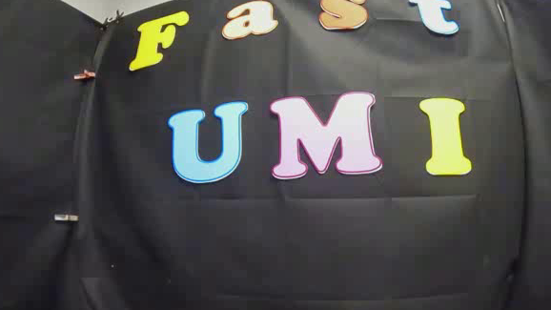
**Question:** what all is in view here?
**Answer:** colorful cutout letters on a black cloth backdrop, with a few small clips at the left.

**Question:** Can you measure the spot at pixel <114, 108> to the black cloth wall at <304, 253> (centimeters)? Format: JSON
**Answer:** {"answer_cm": 106.7}

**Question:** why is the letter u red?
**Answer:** it's not red, the u is light blue with a darker blue outline.

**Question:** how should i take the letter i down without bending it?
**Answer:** peel it off slowly by the edges

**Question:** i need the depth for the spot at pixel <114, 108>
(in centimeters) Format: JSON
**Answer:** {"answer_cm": 126.1}

